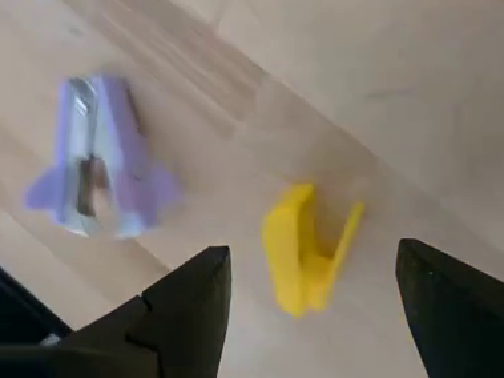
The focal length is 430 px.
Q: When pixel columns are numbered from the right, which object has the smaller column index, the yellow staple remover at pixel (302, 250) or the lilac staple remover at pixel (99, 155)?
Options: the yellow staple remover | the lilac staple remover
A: the yellow staple remover
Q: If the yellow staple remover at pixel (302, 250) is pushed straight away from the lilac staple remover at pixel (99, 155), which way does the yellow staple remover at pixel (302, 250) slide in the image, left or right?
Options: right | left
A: right
